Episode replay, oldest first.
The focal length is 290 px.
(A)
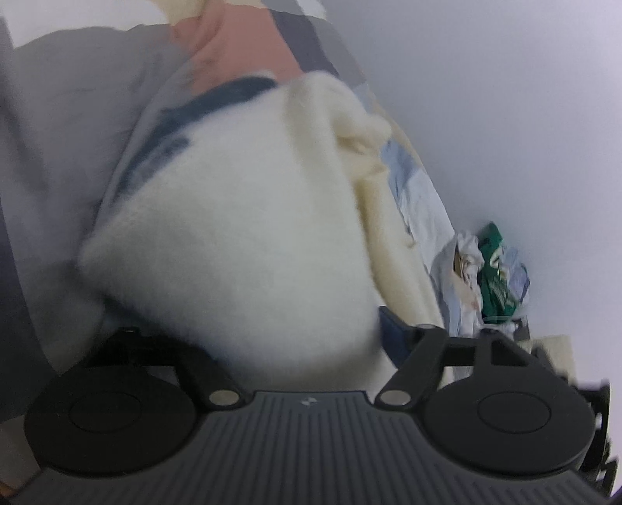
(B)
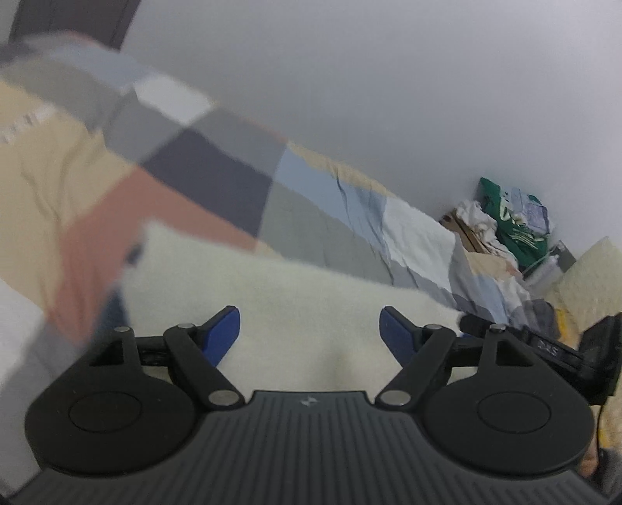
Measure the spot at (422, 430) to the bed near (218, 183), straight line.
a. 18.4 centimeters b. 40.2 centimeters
b

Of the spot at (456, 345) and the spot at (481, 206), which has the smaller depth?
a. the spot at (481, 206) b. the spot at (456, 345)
b

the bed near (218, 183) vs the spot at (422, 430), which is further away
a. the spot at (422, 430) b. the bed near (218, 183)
b

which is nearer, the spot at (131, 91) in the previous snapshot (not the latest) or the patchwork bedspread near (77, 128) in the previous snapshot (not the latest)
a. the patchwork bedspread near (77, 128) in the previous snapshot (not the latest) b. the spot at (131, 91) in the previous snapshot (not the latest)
a

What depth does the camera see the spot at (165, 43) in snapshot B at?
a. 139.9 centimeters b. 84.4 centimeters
b

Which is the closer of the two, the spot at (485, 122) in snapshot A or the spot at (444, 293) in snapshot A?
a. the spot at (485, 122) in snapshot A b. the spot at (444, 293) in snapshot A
b

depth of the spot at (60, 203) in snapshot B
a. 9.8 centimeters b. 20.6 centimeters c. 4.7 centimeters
b

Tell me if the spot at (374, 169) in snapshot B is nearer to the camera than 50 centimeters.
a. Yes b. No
b

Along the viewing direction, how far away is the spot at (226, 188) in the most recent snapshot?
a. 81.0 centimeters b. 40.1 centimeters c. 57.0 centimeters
b

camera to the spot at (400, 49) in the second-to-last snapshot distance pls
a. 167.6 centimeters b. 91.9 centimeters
b

